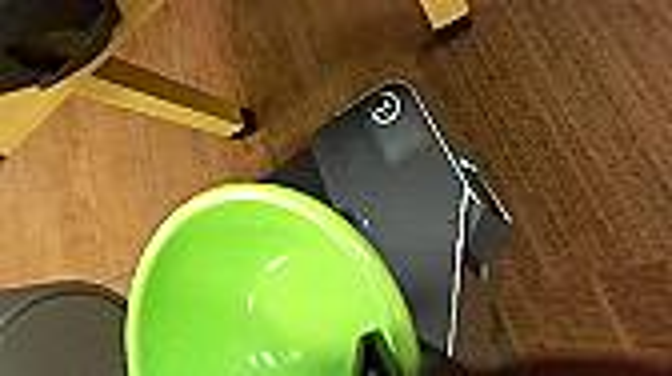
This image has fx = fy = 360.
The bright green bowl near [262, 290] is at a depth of 7.1 inches.
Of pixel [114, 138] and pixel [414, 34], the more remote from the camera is pixel [114, 138].
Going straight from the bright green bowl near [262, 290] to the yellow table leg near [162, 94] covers 32.7 inches.
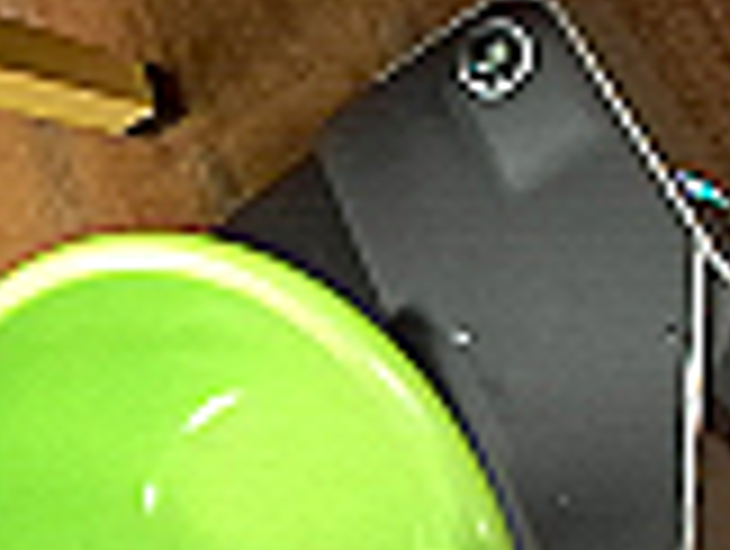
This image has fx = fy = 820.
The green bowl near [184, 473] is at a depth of 6.7 inches.
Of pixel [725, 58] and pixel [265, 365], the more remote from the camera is pixel [725, 58].
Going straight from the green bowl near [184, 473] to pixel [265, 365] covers 1.3 inches.
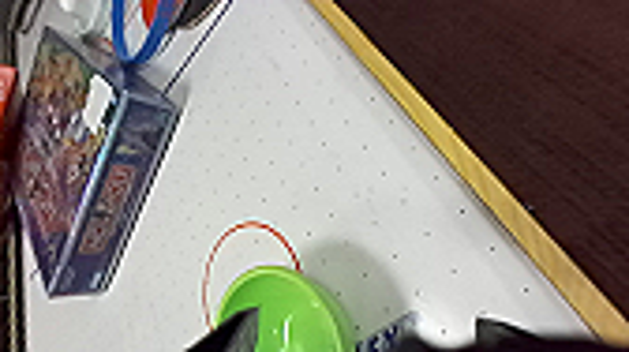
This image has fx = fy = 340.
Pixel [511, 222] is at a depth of 6.6 inches.
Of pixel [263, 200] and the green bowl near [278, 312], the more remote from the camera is pixel [263, 200].
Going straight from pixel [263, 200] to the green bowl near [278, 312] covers 3.7 inches.
